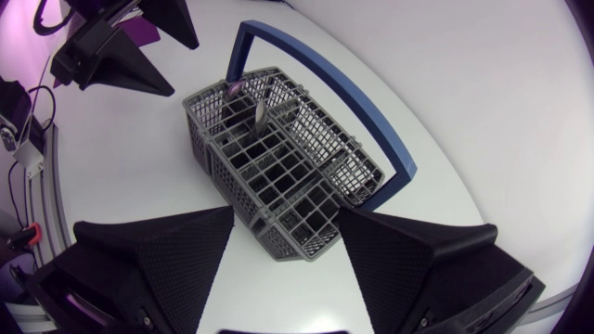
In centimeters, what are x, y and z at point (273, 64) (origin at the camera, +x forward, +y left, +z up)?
(48.5, 3.7, 22.6)

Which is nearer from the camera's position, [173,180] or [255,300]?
[255,300]

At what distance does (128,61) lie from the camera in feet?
0.323

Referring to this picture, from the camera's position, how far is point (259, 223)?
236 mm

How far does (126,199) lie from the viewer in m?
0.241

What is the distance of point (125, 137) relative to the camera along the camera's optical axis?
28.4 cm

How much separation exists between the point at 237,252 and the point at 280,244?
0.269ft

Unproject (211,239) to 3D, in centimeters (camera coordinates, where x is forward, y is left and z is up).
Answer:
(8.5, 3.5, -3.7)

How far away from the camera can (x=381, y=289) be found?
0.214ft

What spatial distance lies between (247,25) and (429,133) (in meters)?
0.643

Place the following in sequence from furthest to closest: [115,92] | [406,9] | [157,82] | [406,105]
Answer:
[406,105]
[406,9]
[115,92]
[157,82]

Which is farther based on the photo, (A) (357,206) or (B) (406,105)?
(B) (406,105)

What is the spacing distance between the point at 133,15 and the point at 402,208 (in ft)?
3.302

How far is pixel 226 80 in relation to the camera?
245 mm

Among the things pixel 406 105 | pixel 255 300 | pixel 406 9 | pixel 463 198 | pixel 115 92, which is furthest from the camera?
pixel 406 105

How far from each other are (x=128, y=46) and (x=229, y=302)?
295 mm

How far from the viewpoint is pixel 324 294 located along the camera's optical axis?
0.260 metres

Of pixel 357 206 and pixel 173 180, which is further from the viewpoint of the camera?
pixel 173 180

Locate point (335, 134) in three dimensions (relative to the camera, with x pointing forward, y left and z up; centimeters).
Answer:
(26.2, -6.0, 2.8)

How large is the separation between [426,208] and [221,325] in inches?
18.32

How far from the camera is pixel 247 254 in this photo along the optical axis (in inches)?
10.34

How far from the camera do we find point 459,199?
465 millimetres

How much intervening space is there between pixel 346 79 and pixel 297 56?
0.043 meters
